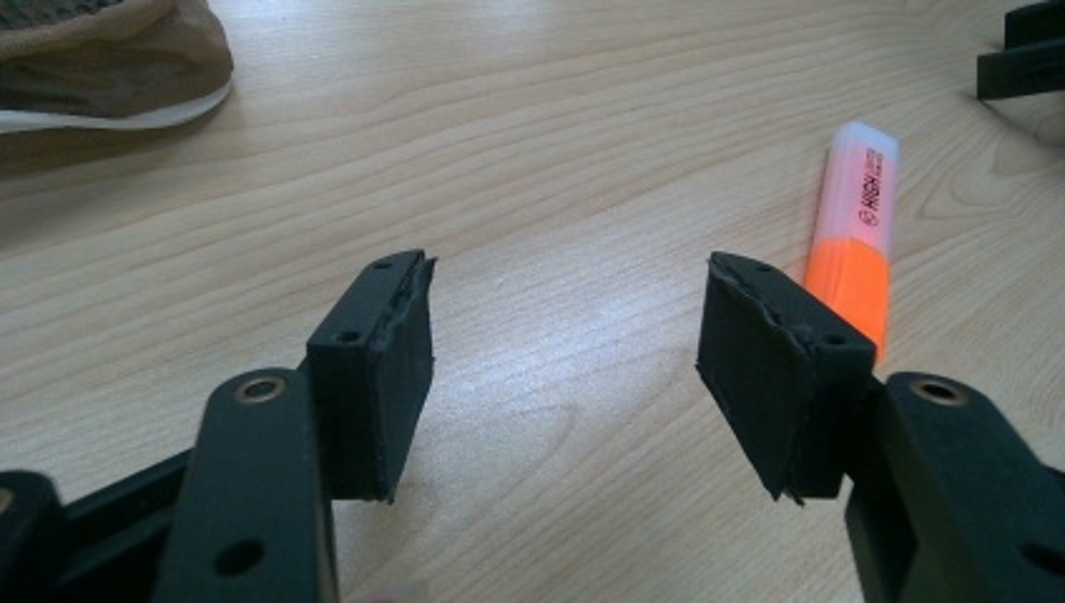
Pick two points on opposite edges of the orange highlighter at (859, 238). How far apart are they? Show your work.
Real span ≈ 2.4 cm
Opposite edges: (815, 236), (890, 241)
Span in the image = √((890 − 815)² + (241 − 236)²) = 75 px
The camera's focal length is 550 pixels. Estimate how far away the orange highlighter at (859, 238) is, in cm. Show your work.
Distance from the camera = focal length × real span ÷ span in the image = 550 × 2.4 ÷ 75 = 17.6 cm
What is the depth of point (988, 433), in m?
0.06
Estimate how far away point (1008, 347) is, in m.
0.19
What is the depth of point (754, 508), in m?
0.14
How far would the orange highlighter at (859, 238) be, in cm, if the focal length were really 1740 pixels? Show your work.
Distance from the camera = focal length × real span ÷ span in the image = 1740 × 2.4 ÷ 75 = 55.7 cm
